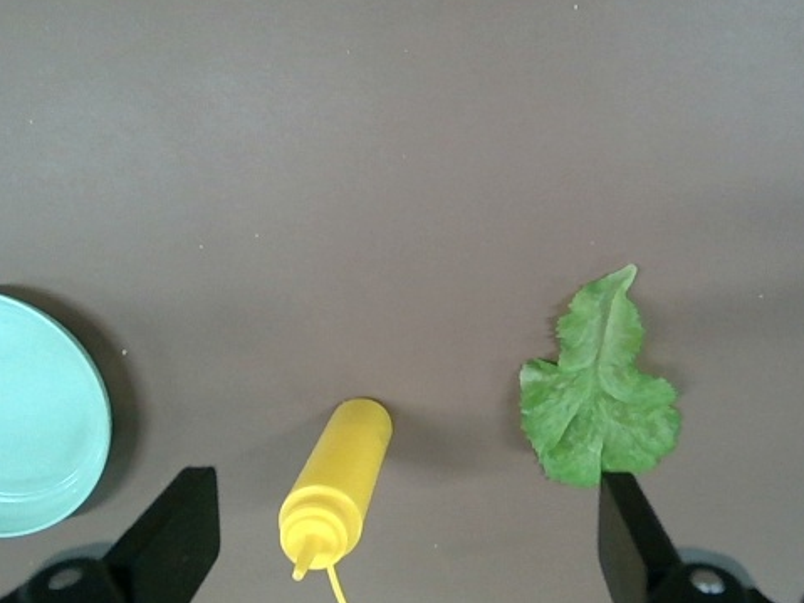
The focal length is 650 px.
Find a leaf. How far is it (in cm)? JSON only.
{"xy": [596, 415], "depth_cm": 47.8}
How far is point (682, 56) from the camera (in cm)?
44.0
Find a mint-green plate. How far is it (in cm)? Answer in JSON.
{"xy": [10, 393], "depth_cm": 50.0}
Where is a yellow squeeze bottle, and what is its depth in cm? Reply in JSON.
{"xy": [324, 508], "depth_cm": 35.5}
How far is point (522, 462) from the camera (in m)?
0.500
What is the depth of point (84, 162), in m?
0.470
